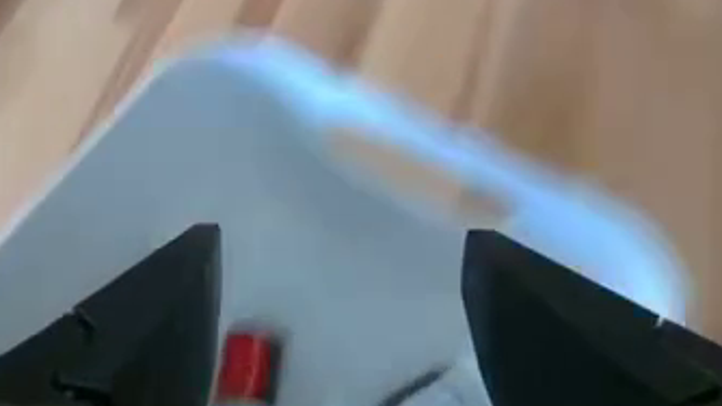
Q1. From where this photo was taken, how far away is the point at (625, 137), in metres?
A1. 0.267

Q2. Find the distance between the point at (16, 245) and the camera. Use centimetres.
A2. 16.2

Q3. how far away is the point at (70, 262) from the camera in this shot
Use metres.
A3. 0.185

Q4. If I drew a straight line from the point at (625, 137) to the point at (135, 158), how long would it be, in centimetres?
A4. 17.8

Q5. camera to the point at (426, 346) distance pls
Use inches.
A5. 8.9

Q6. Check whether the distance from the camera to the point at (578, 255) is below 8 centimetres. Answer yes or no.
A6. no

